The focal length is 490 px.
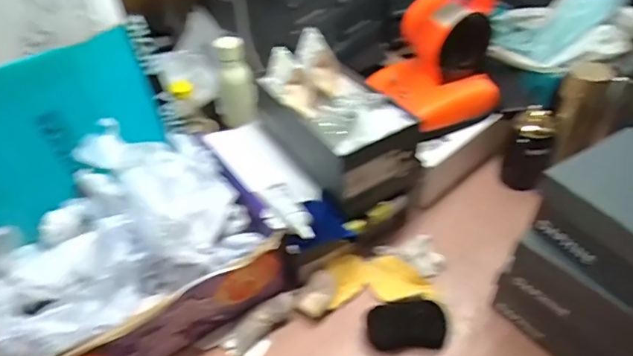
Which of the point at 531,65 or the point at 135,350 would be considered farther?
the point at 531,65

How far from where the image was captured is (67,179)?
2.444ft

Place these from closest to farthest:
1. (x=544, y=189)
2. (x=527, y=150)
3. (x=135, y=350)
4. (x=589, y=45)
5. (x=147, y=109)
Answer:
(x=544, y=189)
(x=135, y=350)
(x=147, y=109)
(x=527, y=150)
(x=589, y=45)

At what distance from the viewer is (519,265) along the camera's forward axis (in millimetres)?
649

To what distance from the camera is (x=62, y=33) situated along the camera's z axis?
26.70 inches

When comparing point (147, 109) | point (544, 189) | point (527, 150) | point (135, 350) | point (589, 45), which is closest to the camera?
point (544, 189)

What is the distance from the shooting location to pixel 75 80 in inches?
27.70

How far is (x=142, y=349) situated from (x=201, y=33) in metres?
0.81

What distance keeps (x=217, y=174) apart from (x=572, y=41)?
79.9 centimetres

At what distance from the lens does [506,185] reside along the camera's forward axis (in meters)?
0.97

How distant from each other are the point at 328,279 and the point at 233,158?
30.0 centimetres

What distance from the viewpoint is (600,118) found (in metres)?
0.93

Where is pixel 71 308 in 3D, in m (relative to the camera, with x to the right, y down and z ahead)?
(-0.311, 0.166, 0.612)

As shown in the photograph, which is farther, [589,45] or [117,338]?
[589,45]

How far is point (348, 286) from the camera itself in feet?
2.56

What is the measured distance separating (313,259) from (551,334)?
35.3cm

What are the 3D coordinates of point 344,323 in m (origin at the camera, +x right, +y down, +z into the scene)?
(0.043, 0.226, 0.751)

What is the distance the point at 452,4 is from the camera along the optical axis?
32.48 inches

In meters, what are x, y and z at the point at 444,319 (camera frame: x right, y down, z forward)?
(0.191, 0.211, 0.727)

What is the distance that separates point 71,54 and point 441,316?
660 mm

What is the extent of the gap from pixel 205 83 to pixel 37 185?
41.7 centimetres

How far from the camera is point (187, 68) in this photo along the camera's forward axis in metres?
1.04

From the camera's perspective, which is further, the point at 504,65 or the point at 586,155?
the point at 504,65
